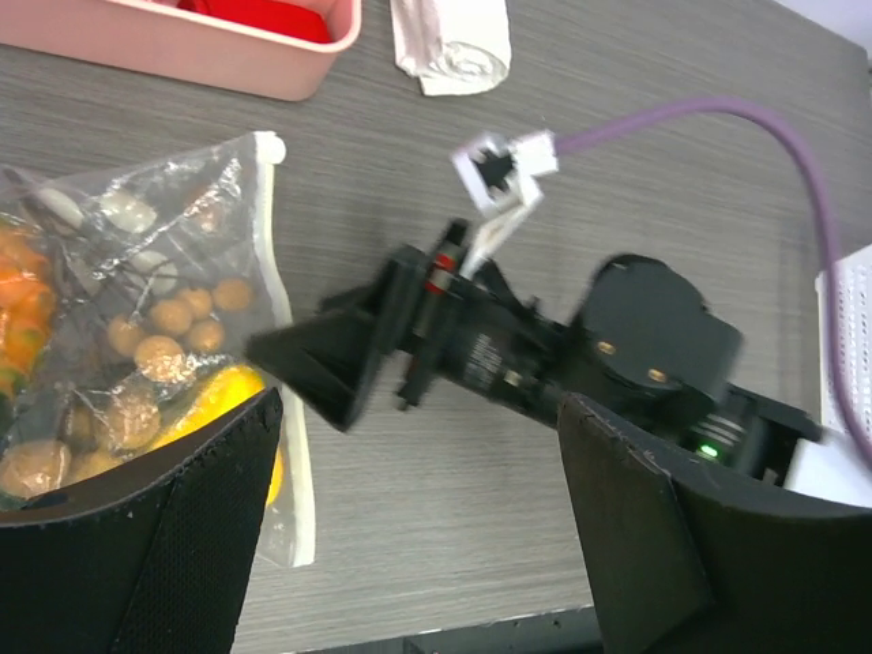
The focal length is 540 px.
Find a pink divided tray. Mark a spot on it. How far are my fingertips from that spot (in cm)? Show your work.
Where the fingertips would meet: pixel (425, 395), depth ≈ 14.9 cm
Pink divided tray: pixel (138, 34), depth ≈ 30.9 cm
Forward = object depth - fingertip depth = 30.9 - 14.9 = 16.0 cm
Right of the fingertips ≈ -17.2 cm
Down from the fingertips ≈ -19.1 cm
Straight-line distance = √(forward² + right² + down²) = √(16.0² + (-17.2)² + (-19.1)²) = 30.3 cm
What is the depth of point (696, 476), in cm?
8.4
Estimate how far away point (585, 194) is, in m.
0.51
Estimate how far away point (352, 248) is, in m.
0.40
